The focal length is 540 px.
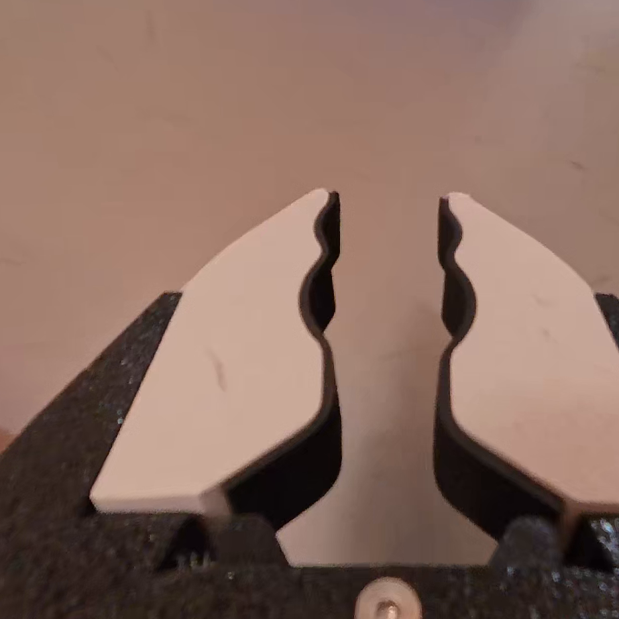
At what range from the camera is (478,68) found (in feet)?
0.851

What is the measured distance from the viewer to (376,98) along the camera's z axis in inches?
10.32

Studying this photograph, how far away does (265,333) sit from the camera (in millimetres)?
88

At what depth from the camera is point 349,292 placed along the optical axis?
9.36 inches

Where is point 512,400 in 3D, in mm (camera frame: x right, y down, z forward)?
(28, 12, 72)

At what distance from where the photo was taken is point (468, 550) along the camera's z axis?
0.205 m

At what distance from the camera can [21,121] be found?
282 mm

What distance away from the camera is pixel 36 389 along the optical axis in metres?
0.245

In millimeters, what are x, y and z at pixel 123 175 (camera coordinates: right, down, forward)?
(-85, -66, 267)

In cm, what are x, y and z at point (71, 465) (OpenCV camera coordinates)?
(-2.8, 1.8, 7.4)

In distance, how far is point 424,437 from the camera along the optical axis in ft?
0.715

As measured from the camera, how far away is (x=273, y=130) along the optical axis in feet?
0.868
